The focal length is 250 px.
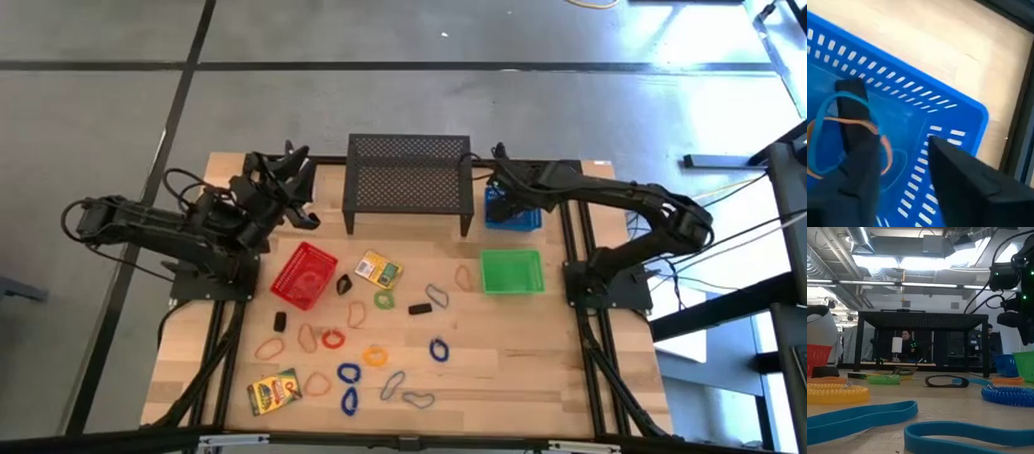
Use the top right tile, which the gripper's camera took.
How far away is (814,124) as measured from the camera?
0.562 ft

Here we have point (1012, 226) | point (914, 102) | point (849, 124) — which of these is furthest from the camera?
point (914, 102)

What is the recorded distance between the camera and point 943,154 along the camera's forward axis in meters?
0.09

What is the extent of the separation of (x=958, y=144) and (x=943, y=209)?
9.0 cm

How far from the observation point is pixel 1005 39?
0.829ft

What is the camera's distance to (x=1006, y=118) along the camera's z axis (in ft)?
0.83

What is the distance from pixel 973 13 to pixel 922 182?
16.2cm

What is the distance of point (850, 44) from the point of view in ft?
0.45

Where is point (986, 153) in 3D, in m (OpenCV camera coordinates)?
(0.060, 0.037, 0.243)

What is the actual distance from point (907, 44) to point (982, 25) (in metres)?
0.08

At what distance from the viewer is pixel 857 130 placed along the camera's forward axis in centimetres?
17.1

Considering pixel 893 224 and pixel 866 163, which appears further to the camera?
pixel 893 224

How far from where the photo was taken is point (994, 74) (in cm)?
24.7

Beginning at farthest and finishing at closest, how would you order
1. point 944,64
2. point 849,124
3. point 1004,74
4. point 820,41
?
point 1004,74 → point 944,64 → point 849,124 → point 820,41

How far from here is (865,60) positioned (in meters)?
0.15

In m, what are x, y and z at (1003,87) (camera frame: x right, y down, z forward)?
(0.080, -0.025, 0.252)

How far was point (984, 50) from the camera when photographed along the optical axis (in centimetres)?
24.3

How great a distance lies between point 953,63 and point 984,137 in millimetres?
75

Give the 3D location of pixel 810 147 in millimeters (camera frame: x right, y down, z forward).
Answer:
(-79, 25, 168)

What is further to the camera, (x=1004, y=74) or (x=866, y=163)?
(x=1004, y=74)

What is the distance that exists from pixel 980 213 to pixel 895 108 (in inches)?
5.62

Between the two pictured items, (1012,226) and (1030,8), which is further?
(1030,8)
